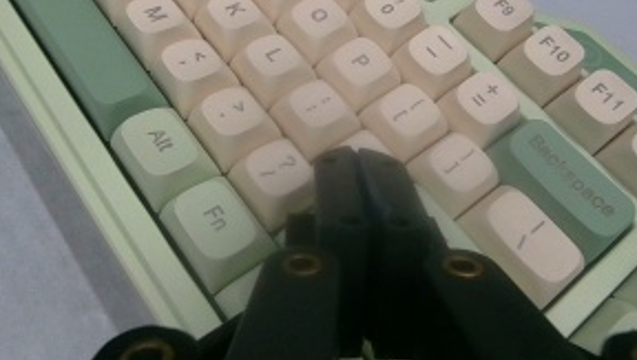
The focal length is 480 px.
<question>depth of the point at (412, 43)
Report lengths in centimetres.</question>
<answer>13.2 cm</answer>
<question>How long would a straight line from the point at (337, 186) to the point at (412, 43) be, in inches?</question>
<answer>2.5 in</answer>
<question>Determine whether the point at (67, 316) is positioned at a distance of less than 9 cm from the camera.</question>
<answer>No</answer>
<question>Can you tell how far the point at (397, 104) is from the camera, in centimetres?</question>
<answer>12.4 cm</answer>
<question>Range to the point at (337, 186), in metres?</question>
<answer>0.087 m</answer>
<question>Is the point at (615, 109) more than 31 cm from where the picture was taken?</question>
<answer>No</answer>
